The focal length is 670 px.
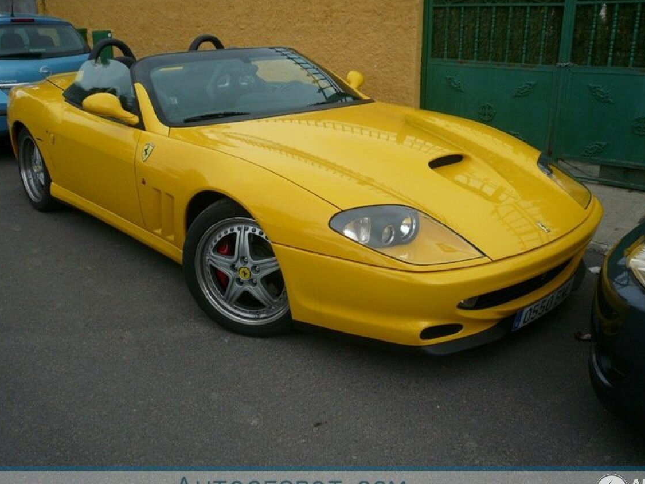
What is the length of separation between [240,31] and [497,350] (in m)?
6.89

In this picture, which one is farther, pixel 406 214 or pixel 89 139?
pixel 89 139

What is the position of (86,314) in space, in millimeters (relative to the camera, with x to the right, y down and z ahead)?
(-1285, 395, 3615)

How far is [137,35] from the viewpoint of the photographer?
10743mm

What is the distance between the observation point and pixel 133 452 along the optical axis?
8.24ft

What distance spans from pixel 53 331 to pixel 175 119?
1.33 metres

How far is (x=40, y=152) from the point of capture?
496cm

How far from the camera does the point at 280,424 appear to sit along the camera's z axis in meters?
2.68

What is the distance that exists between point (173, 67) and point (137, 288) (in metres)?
1.36

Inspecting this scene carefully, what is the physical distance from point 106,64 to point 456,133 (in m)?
2.45

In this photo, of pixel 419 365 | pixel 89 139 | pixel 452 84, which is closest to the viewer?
pixel 419 365

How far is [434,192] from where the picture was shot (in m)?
2.99

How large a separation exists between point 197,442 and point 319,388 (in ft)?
1.96

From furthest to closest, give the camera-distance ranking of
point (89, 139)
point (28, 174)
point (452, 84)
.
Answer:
point (452, 84)
point (28, 174)
point (89, 139)

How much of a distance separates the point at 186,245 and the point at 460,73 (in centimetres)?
422

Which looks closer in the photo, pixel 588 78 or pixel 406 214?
pixel 406 214

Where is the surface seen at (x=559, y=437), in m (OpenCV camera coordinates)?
(0.90, 0.75, 2.56)

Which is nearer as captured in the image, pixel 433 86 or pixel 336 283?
pixel 336 283

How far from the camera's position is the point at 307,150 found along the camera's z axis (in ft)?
10.7

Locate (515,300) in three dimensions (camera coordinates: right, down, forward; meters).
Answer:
(0.84, 0.25, 2.90)

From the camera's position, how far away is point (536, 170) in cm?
350

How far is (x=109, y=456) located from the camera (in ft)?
8.18

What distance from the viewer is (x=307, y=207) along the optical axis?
2.88m
